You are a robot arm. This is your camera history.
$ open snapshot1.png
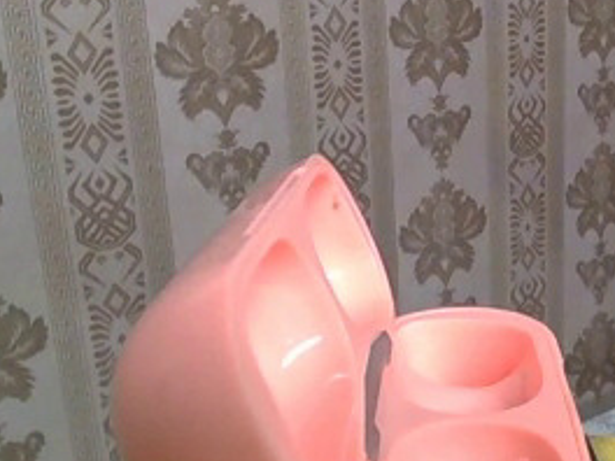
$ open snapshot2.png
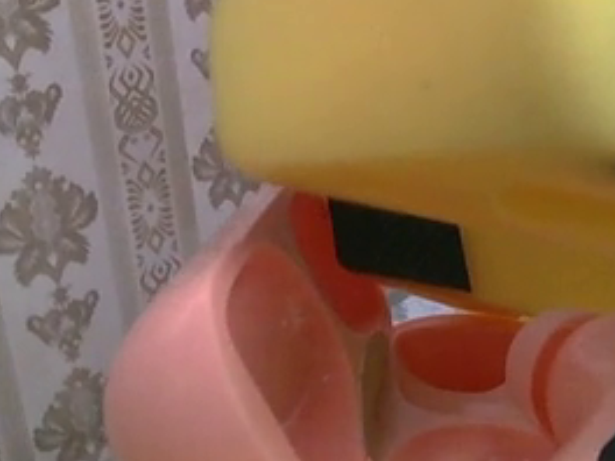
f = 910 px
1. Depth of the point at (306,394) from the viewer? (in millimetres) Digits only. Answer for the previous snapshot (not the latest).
73
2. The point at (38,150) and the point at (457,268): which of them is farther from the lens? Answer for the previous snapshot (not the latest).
point at (457,268)
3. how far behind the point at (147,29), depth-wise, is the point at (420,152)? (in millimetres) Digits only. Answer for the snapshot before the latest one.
94
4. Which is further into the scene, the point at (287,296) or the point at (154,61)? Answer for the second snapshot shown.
point at (154,61)
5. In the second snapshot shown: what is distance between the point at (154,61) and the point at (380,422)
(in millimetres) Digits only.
539
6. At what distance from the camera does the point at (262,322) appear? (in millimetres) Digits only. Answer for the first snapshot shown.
69
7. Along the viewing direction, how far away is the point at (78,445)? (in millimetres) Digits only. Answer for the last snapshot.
629
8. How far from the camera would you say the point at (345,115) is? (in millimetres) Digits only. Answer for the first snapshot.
543
